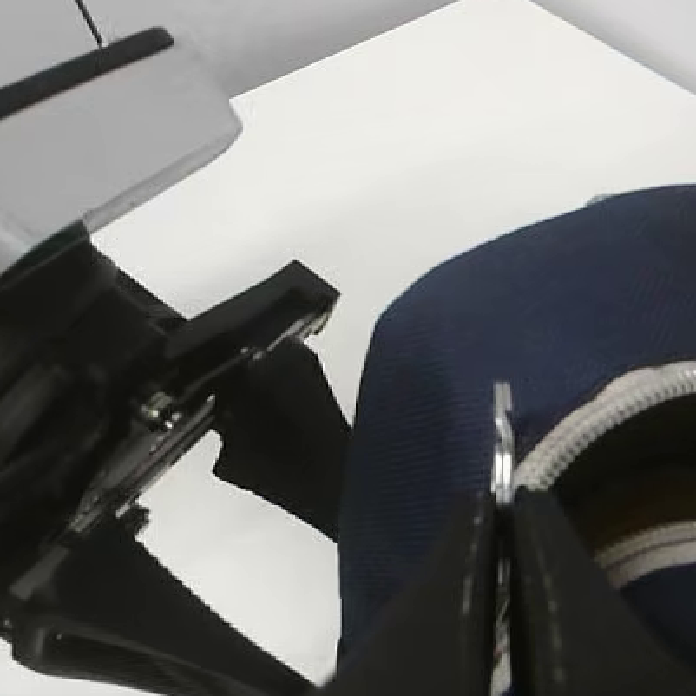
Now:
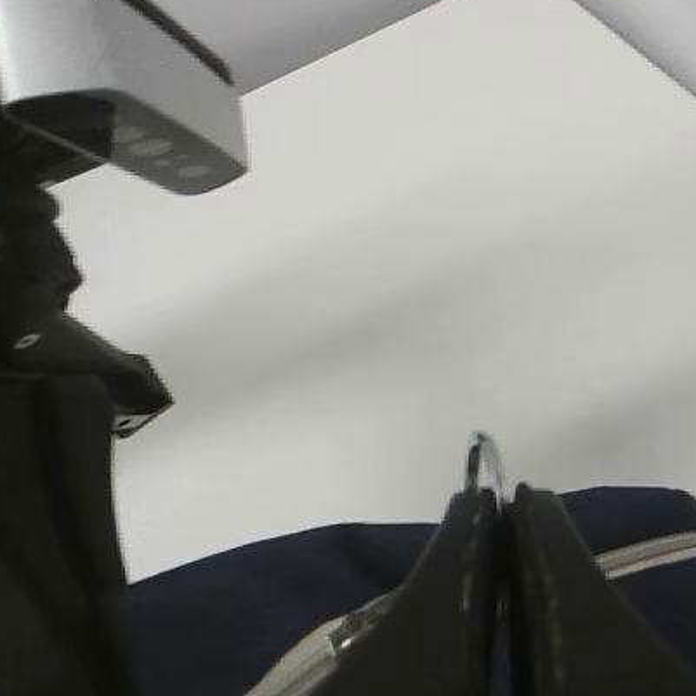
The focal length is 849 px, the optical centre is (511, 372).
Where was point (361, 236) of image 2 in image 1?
[381, 218]
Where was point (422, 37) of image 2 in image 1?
[409, 48]
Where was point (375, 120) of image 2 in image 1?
[375, 119]
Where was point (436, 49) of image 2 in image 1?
[425, 58]
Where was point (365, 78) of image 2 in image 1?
[358, 84]
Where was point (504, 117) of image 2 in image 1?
[504, 113]
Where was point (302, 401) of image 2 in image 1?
[347, 363]
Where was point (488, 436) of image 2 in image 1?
hidden
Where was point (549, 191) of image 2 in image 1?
[561, 173]
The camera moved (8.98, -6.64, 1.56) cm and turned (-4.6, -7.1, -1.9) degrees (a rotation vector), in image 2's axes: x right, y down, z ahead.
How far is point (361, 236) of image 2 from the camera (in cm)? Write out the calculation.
In image 1: (381, 218)
Lens distortion: small
Corrected for the turn = (381, 218) rotated by (4.6, 7.1, 1.9) degrees = (492, 146)
Parallax in x = 492 - 361 = 131 px
Pixels from centre = 492 - 511 = -19 px
Depth = (focal length × move right - pixels from centre × move ahead) / parallax = (849 × 8.98 - (-19) × 1.56) / 131 = (7624.02 - (-29.64)) / 131 = 7653.66 / 131 = 58.4 cm
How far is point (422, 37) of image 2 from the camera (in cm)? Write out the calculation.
In image 1: (409, 48)
Lens distortion: small
Corrected for the turn = (409, 48) rotated by (4.6, 7.1, 1.9) degrees = (525, -32)
Parallax in x = 525 - 422 = 103 px
Pixels from centre = 525 - 511 = 14 px
Depth = (focal length × move right - pixels from centre × move ahead) / parallax = (849 × 8.98 - 14 × 1.56) / 103 = (7624.02 - 21.84) / 103 = 7602.18 / 103 = 73.8 cm
